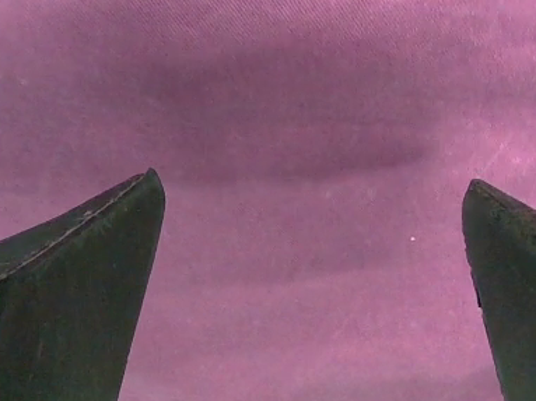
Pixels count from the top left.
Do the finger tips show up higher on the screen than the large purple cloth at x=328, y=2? Nope.
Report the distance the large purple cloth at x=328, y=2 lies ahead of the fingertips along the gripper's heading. 29 mm in the pointing direction.
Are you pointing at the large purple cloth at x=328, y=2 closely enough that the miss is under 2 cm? Nope
